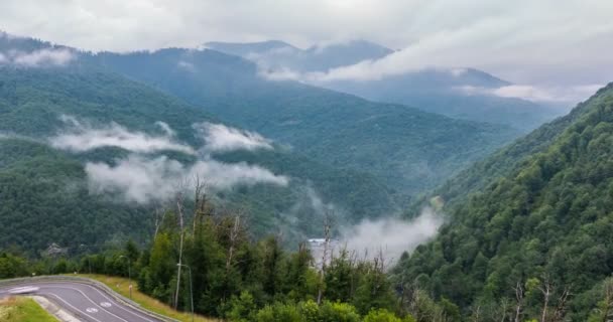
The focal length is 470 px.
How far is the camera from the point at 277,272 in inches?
2416

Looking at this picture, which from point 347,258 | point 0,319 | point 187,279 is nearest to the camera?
point 0,319

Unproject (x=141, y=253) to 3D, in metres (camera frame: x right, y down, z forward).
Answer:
(-25.33, 14.18, 72.81)

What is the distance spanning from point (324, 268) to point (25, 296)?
117ft

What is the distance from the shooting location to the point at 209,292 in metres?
54.3

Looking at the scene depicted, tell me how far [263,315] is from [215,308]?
16891 mm

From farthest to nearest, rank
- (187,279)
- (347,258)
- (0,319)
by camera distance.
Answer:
1. (347,258)
2. (187,279)
3. (0,319)

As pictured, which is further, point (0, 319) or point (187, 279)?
point (187, 279)

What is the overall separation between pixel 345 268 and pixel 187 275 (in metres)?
20.9

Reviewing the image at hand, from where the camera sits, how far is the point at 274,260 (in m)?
61.7

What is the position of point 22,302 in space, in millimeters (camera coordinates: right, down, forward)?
(-28698, 14323, 47906)

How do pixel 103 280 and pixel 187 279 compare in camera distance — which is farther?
pixel 103 280

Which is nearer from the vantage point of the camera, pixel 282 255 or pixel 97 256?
pixel 282 255

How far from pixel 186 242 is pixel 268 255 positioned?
10.8 m

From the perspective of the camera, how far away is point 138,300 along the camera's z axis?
57625mm

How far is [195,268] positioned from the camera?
55.8 meters

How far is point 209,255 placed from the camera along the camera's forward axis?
183 feet

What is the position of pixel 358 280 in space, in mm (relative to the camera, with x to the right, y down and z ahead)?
(6959, 16013, 63500)

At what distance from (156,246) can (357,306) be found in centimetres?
2612

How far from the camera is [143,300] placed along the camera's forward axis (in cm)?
5772

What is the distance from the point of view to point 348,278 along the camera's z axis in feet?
208

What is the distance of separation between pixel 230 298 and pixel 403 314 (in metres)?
23.7

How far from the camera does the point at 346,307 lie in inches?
1673
